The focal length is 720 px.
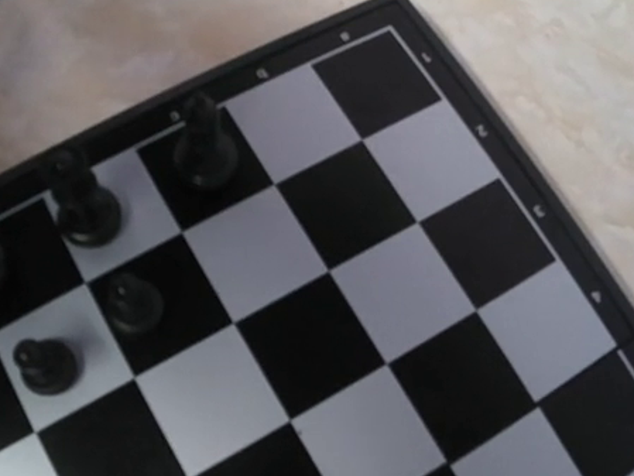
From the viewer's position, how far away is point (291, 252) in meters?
0.210

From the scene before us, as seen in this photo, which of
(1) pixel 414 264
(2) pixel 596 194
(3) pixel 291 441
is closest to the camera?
(3) pixel 291 441

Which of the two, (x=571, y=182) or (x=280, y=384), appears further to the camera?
(x=571, y=182)

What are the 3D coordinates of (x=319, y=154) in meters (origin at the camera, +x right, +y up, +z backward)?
(0.001, 0.026, -0.222)

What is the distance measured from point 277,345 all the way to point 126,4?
0.143 meters

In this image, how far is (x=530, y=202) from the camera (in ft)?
0.730

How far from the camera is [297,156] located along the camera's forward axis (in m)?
0.221

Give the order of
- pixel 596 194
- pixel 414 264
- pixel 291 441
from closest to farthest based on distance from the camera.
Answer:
pixel 291 441, pixel 414 264, pixel 596 194

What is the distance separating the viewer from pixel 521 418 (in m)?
0.198

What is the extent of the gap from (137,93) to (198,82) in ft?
0.095

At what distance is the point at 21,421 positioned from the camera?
186 mm

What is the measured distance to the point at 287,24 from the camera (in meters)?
0.259

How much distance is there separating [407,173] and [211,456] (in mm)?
103

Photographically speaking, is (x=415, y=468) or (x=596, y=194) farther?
(x=596, y=194)

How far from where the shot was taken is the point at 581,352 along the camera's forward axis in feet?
0.677

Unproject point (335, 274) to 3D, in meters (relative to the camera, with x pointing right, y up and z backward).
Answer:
(0.005, -0.011, -0.208)

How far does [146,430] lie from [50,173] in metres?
0.073

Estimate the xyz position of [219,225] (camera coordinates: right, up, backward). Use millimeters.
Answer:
(-29, 4, -211)

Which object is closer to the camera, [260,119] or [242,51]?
[260,119]

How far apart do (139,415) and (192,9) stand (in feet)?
0.492

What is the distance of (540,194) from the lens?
224mm

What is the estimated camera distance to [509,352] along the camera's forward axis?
0.671 ft

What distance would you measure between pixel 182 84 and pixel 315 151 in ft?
0.160
